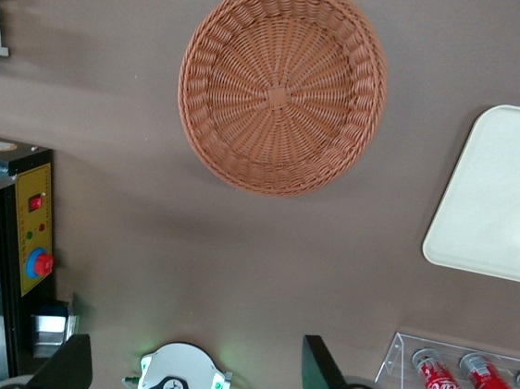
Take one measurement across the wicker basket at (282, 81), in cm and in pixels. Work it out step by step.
Physical size ≈ 29.4 cm
Edge pixels: (179, 97), (384, 97)
Size in the image = 384 - 179 = 205 px
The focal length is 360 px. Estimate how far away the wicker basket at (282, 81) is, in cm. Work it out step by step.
Distance = focal length · physical size / size in the image = 360 · 29.4 / 205 = 51.6 cm
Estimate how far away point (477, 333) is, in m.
0.665
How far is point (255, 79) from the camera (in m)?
0.555
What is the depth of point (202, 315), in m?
0.738
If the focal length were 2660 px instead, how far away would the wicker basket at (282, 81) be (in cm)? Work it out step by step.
Distance = focal length · physical size / size in the image = 2660 · 29.4 / 205 = 381.5 cm
